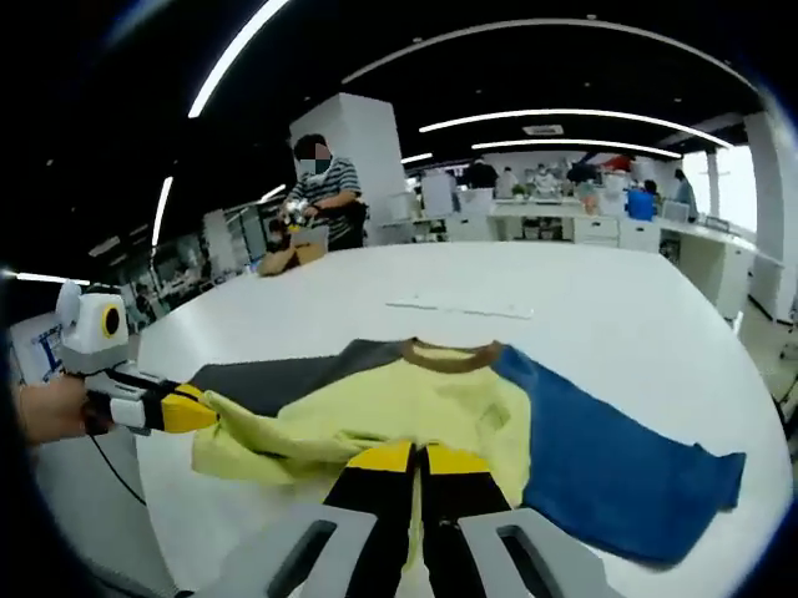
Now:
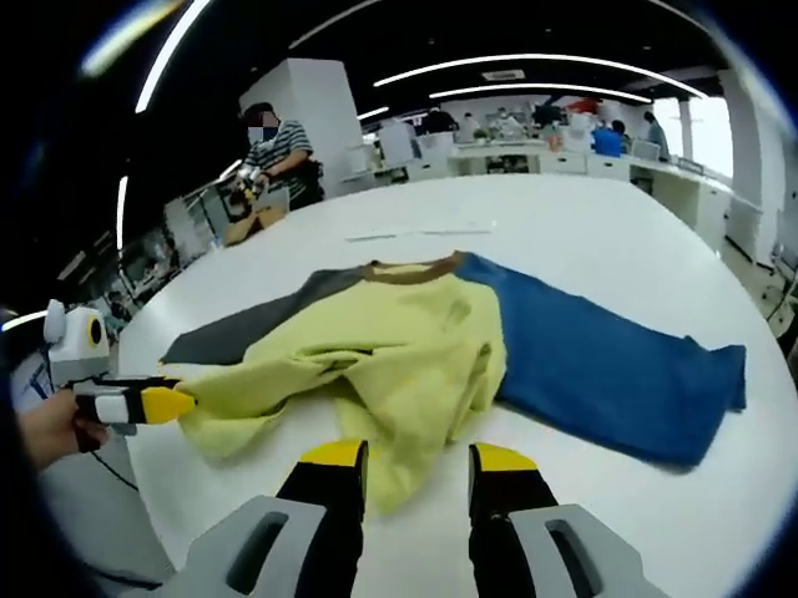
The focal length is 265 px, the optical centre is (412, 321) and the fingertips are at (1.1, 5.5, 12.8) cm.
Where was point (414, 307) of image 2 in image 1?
[450, 400]
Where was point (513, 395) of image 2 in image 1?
[529, 503]
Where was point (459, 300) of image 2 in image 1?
[494, 401]
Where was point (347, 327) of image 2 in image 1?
[384, 412]
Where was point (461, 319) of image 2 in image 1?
[495, 422]
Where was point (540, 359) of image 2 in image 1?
[558, 466]
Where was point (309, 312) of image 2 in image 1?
[347, 384]
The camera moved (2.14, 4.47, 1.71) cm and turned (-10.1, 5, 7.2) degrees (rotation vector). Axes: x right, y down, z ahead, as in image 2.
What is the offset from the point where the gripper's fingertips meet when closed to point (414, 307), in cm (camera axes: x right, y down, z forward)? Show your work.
In image 1: (450, 400)
Lens distortion: too large to triangulate
Depth ≈ 26.7 cm
Right of the camera = (x - centre x) * depth / focal length = (414 - 412) * 26.7 / 265 = 0.2 cm
Down from the camera = (y - centre y) * depth / focal length = (307 - 321) * 26.7 / 265 = -1.4 cm
Offset = (right, down, depth) - fingertips = (0.2, -1.4, 26.7) - (1.1, 5.5, 12.8) = (-0.9, -6.9, 13.9) cm
Is that point where the fingertips would close? no
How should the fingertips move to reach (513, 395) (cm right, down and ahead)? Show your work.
In image 1: (529, 503)
Lens distortion: too large to triangulate
Depth ≈ 16.3 cm
Right of the camera ≈ 6.7 cm
Down from the camera ≈ 5.0 cm
Offset = (right, down, depth) - fingertips = (6.7, 5.0, 16.3) - (1.1, 5.5, 12.8) = (5.6, -0.5, 3.5) cm
Is that point where the fingertips would close? no
